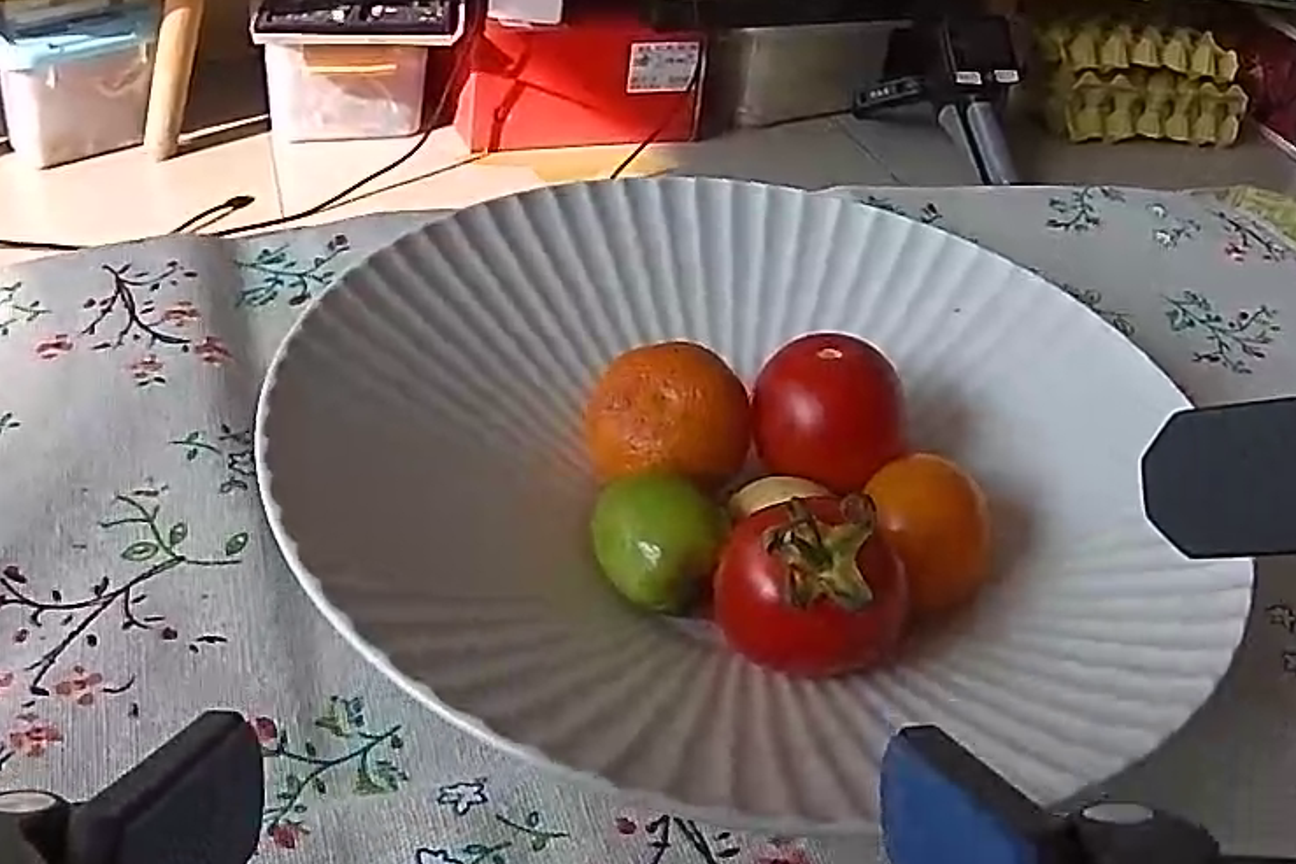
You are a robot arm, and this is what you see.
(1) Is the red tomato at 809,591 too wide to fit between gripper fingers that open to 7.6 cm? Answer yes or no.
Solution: no
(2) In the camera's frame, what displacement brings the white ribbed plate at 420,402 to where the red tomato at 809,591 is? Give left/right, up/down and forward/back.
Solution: right 7.6 cm, down 3.6 cm, back 5.8 cm
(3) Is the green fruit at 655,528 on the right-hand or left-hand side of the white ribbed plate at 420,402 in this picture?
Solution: right
